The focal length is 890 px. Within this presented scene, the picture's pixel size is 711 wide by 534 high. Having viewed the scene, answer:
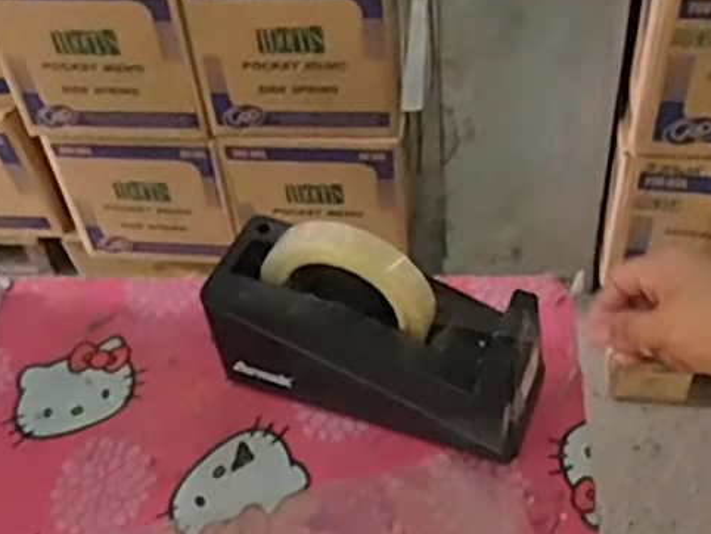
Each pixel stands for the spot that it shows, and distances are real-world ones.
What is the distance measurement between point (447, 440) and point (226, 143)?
3.341ft

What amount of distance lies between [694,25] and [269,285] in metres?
0.854

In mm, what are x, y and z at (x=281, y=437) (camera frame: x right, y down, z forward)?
(-48, 110, 574)

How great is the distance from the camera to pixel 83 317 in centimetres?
65.4

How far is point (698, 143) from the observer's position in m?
1.289

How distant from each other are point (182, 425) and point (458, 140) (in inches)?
38.12

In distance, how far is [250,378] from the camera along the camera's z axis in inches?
23.19

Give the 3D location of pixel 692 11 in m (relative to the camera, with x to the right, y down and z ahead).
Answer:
(0.441, -0.335, 1.137)

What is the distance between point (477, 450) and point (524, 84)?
0.943 metres

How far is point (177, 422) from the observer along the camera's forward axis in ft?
1.939

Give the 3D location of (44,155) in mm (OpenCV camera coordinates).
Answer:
(-541, -195, 1584)

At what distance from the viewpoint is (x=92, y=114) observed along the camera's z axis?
1466 millimetres

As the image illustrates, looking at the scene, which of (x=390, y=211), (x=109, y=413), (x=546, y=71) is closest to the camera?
(x=109, y=413)

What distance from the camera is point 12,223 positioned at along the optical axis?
5.759 feet

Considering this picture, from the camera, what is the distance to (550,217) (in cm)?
156.4

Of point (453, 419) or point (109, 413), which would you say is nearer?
point (453, 419)

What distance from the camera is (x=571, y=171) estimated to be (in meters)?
1.478

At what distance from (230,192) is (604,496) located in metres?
0.795

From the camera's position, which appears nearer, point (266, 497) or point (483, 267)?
point (266, 497)

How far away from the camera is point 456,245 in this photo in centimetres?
164.4

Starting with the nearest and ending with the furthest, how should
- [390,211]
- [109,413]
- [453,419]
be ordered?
[453,419], [109,413], [390,211]

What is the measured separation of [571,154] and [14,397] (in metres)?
1.057

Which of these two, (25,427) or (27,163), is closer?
(25,427)
